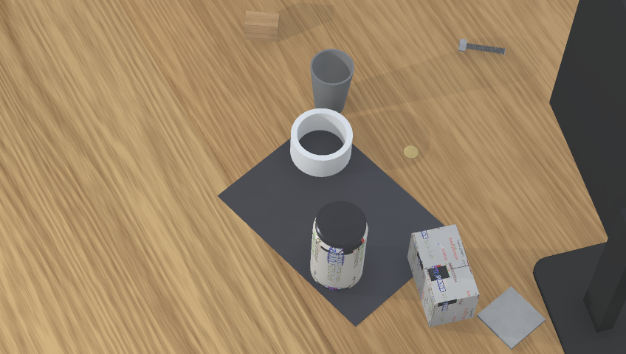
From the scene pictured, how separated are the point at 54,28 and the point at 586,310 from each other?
5.057 ft

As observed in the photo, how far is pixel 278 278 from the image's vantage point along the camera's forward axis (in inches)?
122.78

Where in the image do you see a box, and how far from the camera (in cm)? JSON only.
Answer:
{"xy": [443, 275], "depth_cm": 226.2}

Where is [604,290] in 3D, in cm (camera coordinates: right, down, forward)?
(41.0, 16.0, 222.7)

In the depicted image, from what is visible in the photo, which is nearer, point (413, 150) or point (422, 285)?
point (422, 285)

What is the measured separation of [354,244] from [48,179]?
3.827 feet

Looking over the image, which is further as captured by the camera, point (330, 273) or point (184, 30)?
point (184, 30)

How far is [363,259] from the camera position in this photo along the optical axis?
2.292 meters

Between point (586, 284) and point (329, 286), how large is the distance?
14.99 inches

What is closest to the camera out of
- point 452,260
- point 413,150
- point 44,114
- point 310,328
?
point 452,260

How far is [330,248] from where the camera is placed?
7.287 feet

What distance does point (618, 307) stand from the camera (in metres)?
2.241

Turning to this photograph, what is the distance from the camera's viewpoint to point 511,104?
2510mm

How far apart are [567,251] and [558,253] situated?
0.014 metres

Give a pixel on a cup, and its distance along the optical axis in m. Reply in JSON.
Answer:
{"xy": [331, 78], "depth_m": 2.479}

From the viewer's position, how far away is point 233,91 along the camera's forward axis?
98.64 inches

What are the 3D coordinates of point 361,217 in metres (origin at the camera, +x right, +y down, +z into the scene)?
(0.068, 0.058, 2.228)

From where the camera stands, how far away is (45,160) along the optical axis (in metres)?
3.239

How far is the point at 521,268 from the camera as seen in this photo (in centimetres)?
236.1
